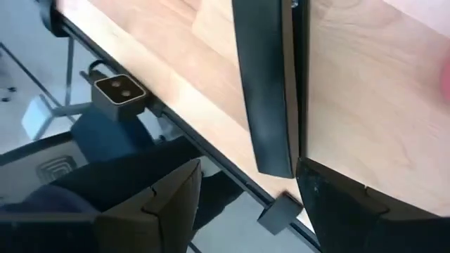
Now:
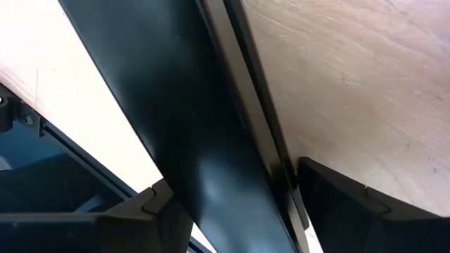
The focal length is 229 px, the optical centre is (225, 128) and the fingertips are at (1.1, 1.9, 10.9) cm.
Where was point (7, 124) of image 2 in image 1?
[142, 109]
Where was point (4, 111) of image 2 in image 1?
[143, 100]
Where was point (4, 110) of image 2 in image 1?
[143, 100]
